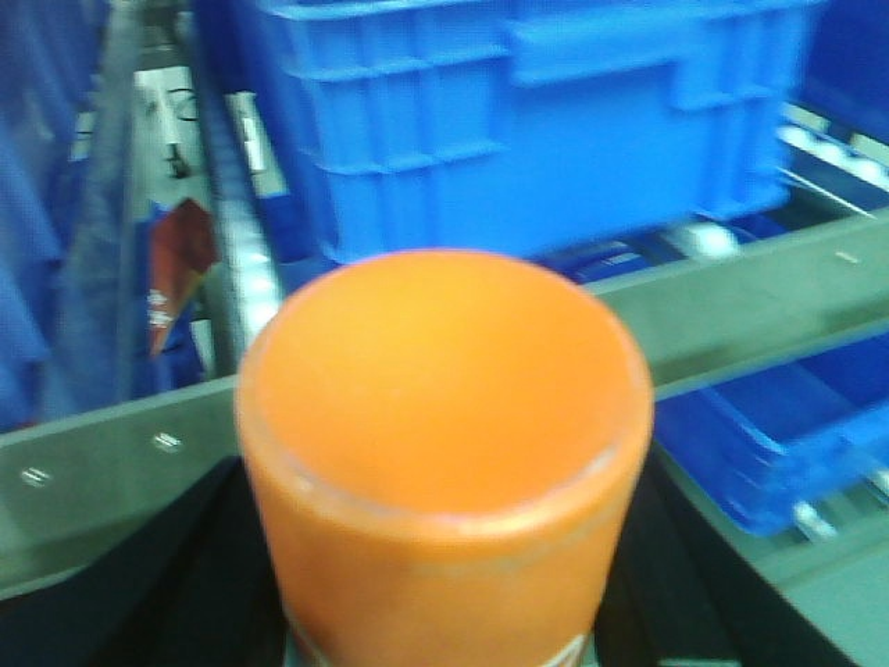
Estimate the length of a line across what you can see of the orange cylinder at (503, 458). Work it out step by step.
True size ≈ 4.3 cm
Edges: (243, 458), (645, 458)
Size in the image = 645 - 243 = 402 px
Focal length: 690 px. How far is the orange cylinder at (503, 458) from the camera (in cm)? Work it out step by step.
Depth = focal length * true size / size in the image = 690 * 4.3 / 402 = 7.4 cm
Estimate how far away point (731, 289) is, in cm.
44.5
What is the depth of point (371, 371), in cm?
7.9
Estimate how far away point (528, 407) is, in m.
0.076
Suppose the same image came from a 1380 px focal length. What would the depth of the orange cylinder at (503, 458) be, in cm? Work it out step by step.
Depth = focal length * true size / size in the image = 1380 * 4.3 / 402 = 14.8 cm
